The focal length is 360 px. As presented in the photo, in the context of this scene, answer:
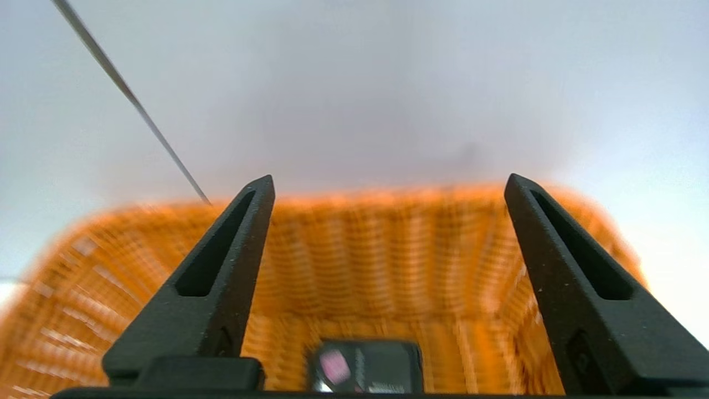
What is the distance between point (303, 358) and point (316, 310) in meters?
0.031

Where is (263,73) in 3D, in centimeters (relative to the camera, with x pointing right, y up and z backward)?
(-3.9, 5.4, -15.0)

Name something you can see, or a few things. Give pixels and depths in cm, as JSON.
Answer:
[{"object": "box", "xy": [365, 366], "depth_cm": 13.7}]

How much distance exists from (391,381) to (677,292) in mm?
238

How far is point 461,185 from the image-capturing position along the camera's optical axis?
203 mm

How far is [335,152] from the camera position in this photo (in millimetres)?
185

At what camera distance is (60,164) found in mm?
196

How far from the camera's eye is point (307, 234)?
20.9 cm

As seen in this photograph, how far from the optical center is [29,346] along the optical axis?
0.178 meters

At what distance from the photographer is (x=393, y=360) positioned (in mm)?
138

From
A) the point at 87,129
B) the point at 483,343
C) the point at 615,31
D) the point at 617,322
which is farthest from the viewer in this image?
the point at 483,343

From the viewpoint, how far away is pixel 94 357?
20.3cm

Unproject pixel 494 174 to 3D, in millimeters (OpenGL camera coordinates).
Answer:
(75, 16, -197)

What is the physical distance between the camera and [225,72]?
150 mm

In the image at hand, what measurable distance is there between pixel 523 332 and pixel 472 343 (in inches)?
1.19

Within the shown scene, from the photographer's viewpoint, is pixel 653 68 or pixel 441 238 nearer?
pixel 653 68

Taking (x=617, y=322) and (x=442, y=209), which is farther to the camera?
(x=442, y=209)

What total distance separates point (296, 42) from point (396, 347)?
125 mm
